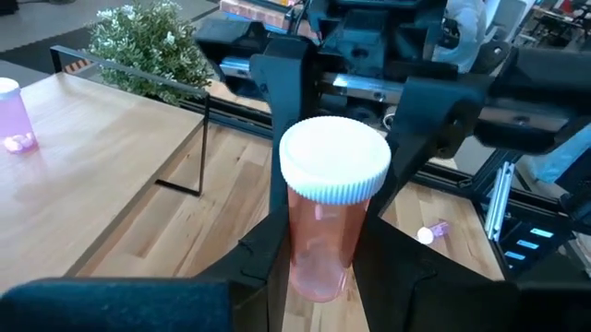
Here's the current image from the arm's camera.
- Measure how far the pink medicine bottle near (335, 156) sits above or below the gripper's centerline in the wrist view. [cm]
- 3.3 cm up.
